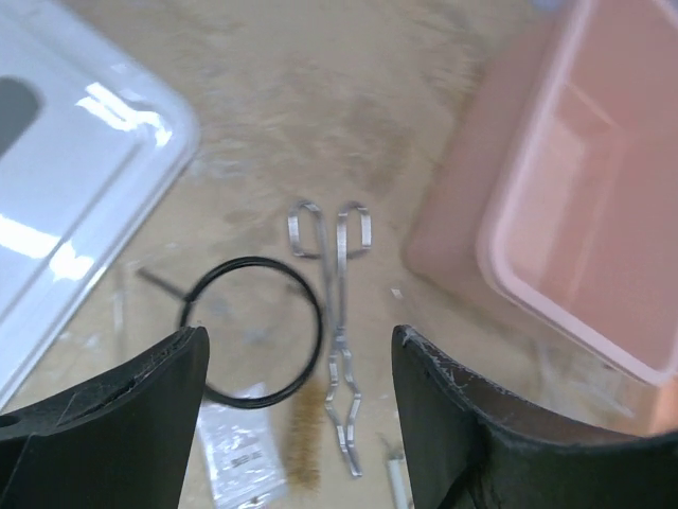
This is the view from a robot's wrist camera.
Suppose you drive the end effector forward by 5.6 cm. Would you still come up short of the brush? (Y/N)
=> Y.
Guess how far the lid @ (x=33, y=137) is from the lens. In centimetres, please. Roughly is fine.
=> 30
Compared with the jaws, is the lid @ (x=33, y=137) on the left or the right?
=> left
